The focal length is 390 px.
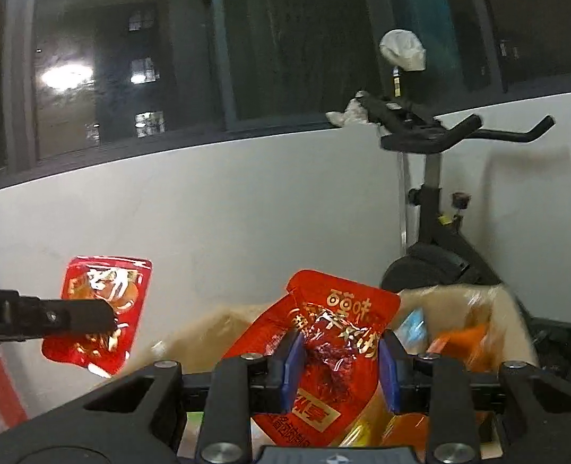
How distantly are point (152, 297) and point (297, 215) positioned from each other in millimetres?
579

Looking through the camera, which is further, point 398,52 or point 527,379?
point 398,52

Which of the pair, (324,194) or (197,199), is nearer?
(197,199)

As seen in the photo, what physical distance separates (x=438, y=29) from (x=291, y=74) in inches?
28.04

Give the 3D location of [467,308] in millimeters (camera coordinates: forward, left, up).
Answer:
(328, -164, -70)

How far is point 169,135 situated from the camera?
1.344 metres

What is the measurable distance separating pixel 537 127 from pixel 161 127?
1.264 metres

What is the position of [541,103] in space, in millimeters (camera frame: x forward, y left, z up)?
(1018, -799, 419)

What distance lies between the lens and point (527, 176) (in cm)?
114.4

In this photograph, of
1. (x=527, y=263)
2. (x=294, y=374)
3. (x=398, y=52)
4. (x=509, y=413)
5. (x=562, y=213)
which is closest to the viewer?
(x=509, y=413)

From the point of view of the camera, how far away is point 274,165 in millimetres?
1361

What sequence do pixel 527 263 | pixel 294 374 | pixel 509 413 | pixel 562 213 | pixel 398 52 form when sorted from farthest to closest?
pixel 398 52
pixel 527 263
pixel 562 213
pixel 294 374
pixel 509 413

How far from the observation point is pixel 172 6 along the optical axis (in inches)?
53.65

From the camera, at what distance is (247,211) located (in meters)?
1.316

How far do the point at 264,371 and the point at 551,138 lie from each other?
4.217 feet

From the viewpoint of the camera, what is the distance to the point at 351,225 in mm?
1525

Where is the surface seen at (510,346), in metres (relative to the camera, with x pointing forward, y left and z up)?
(0.242, -0.160, -0.083)

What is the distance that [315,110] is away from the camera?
164.4cm

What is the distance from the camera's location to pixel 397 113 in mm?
1210

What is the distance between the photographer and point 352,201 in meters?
1.526

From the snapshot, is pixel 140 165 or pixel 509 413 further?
pixel 140 165

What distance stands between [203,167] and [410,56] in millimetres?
1024

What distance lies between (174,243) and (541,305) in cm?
125.0
